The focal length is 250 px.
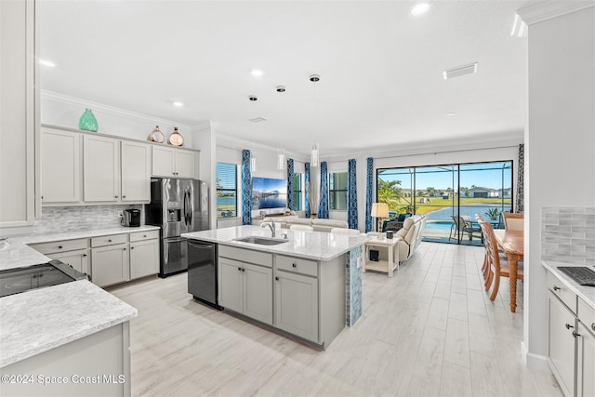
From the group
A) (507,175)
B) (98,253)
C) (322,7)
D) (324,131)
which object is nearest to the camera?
(322,7)

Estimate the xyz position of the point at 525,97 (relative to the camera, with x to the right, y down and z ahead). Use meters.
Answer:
(1.86, -0.83, 2.07)

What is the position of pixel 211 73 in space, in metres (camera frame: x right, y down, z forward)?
(-0.99, -1.43, 2.92)

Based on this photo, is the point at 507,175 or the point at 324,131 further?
the point at 507,175

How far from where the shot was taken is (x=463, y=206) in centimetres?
727

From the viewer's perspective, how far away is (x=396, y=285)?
3953 millimetres

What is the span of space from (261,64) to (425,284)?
391cm

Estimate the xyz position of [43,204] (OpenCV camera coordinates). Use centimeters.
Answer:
(-324, 7, 324)

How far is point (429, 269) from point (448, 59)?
3697mm

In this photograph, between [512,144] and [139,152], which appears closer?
[139,152]

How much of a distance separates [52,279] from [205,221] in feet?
10.8

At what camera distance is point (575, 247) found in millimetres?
1882

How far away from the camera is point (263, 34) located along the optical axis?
2207 millimetres

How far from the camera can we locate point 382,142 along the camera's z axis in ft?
22.4

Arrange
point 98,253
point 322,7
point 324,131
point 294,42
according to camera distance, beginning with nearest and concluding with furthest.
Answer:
1. point 322,7
2. point 294,42
3. point 98,253
4. point 324,131

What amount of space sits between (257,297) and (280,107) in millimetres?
2839

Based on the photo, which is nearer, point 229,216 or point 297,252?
point 297,252

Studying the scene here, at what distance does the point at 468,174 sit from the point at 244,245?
23.1 ft

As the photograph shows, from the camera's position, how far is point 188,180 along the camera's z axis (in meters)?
4.54

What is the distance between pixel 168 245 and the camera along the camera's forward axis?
4.28 m

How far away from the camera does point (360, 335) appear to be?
256 cm

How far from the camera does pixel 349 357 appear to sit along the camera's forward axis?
2.21 m

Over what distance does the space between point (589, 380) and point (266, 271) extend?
223 cm
